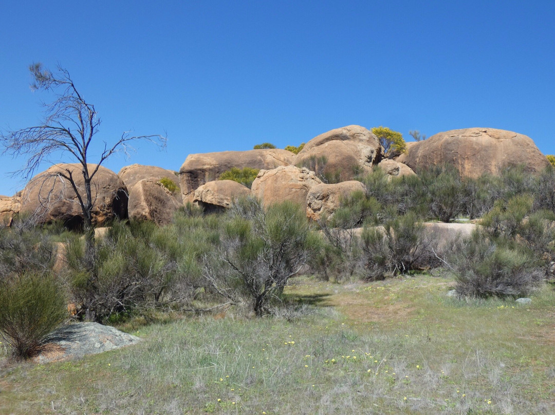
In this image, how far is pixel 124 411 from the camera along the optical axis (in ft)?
15.5

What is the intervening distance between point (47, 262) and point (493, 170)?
20.9 m

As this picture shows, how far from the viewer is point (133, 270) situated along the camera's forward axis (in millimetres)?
9852

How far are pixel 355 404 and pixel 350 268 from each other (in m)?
10.4

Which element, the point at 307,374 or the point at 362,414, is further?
the point at 307,374

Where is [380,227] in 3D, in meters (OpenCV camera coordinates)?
(3.54, 0.70, 15.70)

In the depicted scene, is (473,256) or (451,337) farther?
(473,256)

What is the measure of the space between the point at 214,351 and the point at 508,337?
5022mm

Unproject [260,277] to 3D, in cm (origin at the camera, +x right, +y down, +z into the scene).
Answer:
(-38, 153, 998)

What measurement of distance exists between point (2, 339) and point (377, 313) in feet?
25.0

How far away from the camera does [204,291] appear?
12.2m

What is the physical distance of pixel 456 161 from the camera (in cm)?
2475

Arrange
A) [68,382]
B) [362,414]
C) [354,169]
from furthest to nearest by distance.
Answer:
[354,169] → [68,382] → [362,414]

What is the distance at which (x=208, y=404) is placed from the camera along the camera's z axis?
4922 mm

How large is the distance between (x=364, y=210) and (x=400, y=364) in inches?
472

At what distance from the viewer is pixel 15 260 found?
11.6 meters

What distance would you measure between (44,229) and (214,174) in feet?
54.3

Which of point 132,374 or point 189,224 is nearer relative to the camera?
point 132,374

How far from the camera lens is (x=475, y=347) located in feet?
23.6

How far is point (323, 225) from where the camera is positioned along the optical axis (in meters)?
16.5

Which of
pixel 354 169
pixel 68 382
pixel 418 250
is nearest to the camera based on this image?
pixel 68 382

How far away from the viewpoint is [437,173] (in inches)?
933

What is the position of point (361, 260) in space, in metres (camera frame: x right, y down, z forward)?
(2.76, 1.73, 14.98)
